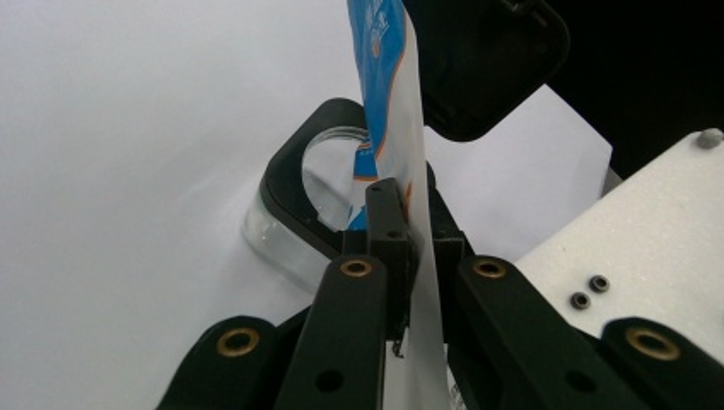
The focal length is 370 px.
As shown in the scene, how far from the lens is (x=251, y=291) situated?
0.217 m

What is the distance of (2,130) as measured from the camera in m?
0.194

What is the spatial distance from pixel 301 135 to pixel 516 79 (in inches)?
3.99

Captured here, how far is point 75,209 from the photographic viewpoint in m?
0.194

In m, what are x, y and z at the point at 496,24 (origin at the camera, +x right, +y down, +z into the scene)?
(0.058, -0.078, 0.158)

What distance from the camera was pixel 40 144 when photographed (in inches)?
7.81

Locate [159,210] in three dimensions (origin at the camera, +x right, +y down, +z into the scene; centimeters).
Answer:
(-11.6, 0.3, 21.1)

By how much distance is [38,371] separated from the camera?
0.167 meters

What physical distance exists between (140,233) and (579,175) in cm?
40.3

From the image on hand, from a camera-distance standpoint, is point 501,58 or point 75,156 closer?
point 501,58

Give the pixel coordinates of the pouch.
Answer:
(388, 103)

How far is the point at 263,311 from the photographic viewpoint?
215mm

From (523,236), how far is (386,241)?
10.97 inches

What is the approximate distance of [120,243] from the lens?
19.7cm

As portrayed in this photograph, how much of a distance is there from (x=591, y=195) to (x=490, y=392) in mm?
390

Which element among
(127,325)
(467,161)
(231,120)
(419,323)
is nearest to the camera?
(419,323)

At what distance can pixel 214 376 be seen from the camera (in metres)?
0.052

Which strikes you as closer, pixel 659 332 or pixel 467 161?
pixel 659 332
